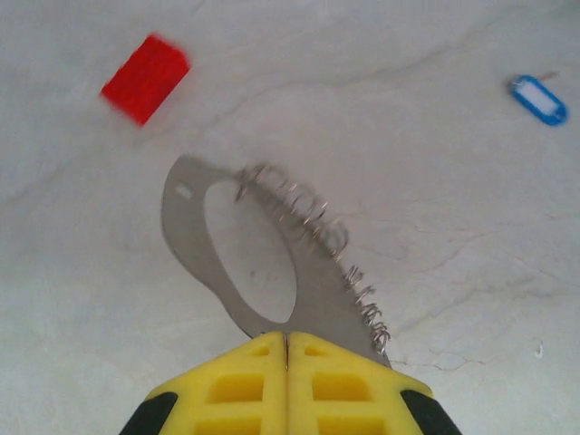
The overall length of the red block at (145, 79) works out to 6.4 centimeters.
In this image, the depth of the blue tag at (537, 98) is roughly 26.9 centimeters.
